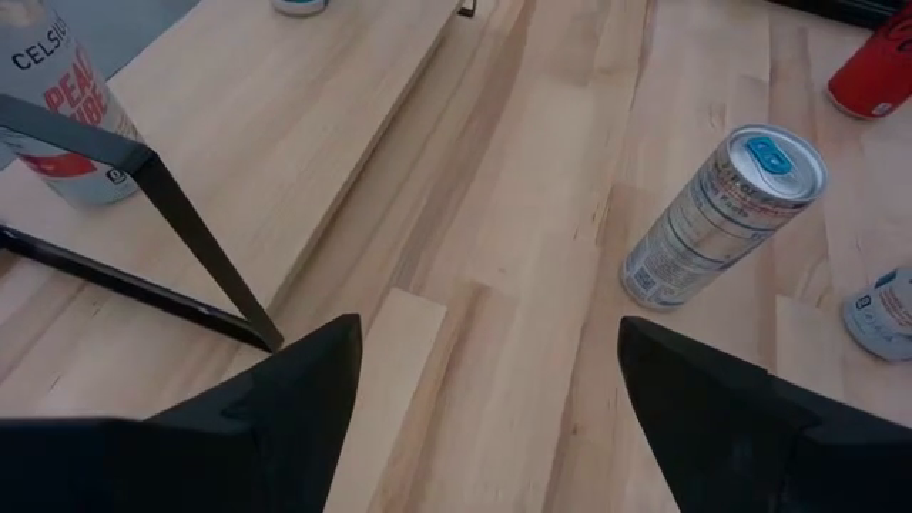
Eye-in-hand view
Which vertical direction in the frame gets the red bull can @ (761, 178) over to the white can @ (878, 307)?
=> down
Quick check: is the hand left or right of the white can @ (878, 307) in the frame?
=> left
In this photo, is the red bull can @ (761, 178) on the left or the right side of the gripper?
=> right
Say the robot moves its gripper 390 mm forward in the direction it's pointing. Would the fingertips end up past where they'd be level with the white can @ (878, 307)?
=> Yep.
